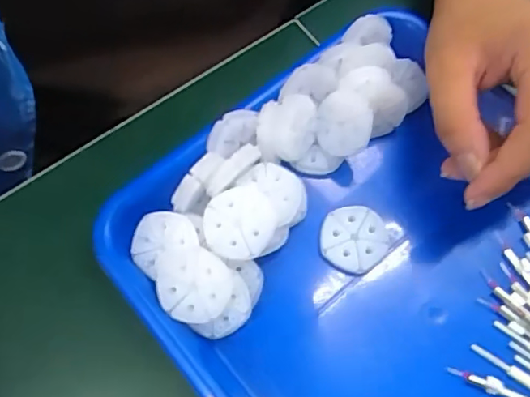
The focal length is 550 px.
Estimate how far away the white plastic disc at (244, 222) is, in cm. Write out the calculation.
Edges: (245, 184), (245, 260)
True span ~ 4.0 cm
Span in the image = 260 - 184 = 76 px
Depth = focal length * true span / span in the image = 550 * 4.0 / 76 = 28.9 cm
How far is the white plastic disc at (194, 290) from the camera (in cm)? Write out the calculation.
Edges: (155, 284), (233, 284)
True span ~ 4.0 cm
Span in the image = 233 - 155 = 78 px
Depth = focal length * true span / span in the image = 550 * 4.0 / 78 = 28.2 cm
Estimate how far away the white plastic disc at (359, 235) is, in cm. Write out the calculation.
Edges: (319, 239), (390, 240)
True span ~ 4.0 cm
Span in the image = sqrt((390 - 319)**2 + (240 - 239)**2) = 71 px
Depth = focal length * true span / span in the image = 550 * 4.0 / 71 = 31.0 cm
